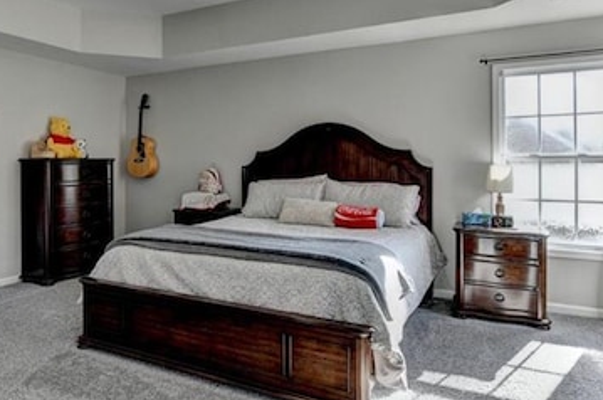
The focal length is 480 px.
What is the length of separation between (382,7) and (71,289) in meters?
3.93

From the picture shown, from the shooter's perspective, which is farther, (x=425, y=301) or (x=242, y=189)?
(x=242, y=189)

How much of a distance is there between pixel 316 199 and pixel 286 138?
3.00 ft

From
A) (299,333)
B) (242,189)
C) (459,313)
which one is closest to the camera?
(299,333)

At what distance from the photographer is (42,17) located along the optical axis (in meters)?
4.28

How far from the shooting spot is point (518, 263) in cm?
382

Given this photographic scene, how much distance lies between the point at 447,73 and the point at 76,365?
3.77m

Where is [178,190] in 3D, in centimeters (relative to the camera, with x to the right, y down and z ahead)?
(-151, -12, 573)

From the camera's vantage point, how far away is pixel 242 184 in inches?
206

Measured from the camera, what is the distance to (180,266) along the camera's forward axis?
287 centimetres

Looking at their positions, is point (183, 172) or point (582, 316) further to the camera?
point (183, 172)

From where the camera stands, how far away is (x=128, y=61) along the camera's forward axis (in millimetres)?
5085

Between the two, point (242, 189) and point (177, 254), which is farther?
point (242, 189)

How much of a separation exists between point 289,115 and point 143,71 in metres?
2.05

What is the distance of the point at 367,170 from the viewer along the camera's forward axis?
462 cm

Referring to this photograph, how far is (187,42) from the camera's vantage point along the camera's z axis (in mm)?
4791

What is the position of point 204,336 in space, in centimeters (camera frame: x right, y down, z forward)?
(-57, 79, 279)

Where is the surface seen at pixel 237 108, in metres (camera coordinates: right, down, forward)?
(-0.73, -1.04, 5.27)

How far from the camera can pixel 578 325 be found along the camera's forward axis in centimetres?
386

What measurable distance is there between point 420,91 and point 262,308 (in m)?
2.78

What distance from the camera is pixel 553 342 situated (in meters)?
3.51

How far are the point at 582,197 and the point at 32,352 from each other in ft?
14.3

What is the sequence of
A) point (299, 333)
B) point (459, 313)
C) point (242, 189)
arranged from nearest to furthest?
point (299, 333) < point (459, 313) < point (242, 189)
